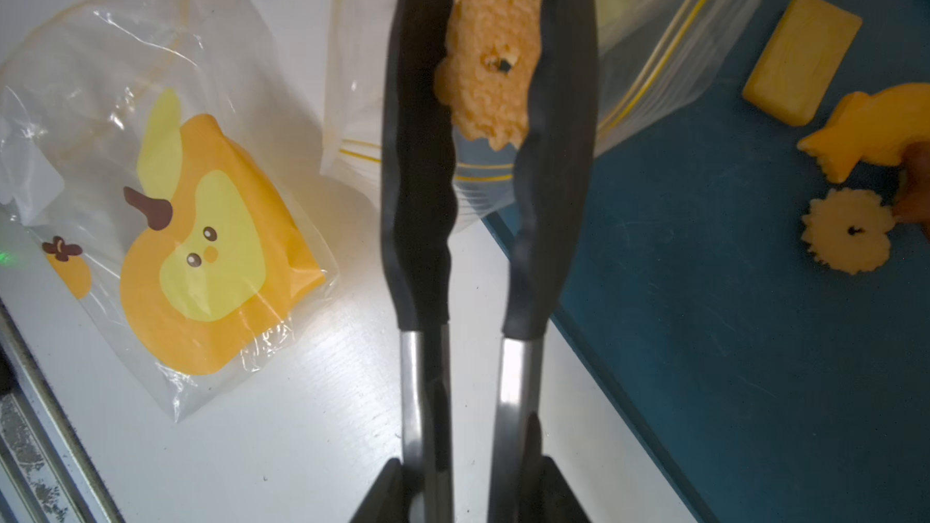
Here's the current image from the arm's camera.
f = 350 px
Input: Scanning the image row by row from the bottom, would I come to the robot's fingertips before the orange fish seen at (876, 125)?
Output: yes
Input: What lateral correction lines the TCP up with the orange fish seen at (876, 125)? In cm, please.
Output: 20.9 centimeters right
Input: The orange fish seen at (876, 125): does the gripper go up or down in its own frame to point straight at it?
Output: up
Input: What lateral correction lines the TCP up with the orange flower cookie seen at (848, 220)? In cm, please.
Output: 20.2 centimeters right
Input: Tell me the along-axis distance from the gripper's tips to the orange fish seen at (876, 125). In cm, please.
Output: roughly 13.1 centimeters
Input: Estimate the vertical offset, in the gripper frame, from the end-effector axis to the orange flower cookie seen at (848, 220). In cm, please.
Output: 3.2 centimeters up
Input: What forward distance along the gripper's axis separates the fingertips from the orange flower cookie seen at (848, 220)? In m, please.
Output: roughly 0.118 meters
